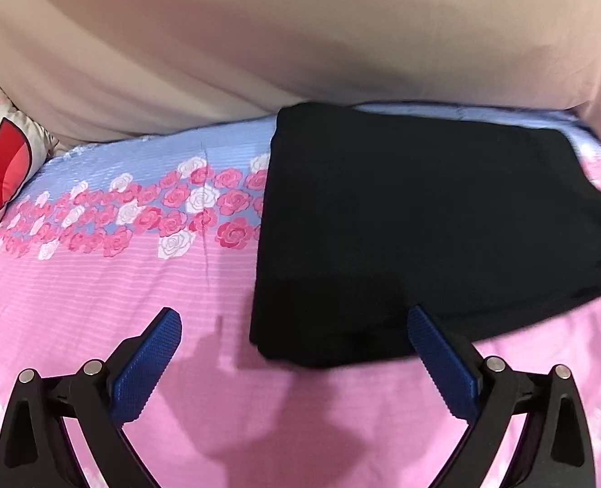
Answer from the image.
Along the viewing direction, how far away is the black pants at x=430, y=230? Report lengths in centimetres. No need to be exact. roughly 16 cm
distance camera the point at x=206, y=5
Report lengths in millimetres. roughly 184 mm
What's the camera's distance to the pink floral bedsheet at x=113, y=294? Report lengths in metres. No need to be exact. roughly 0.20 m
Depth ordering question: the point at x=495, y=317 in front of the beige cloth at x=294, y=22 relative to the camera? yep
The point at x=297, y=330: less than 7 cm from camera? nope
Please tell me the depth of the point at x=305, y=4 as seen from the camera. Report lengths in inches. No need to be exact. roughly 7 in
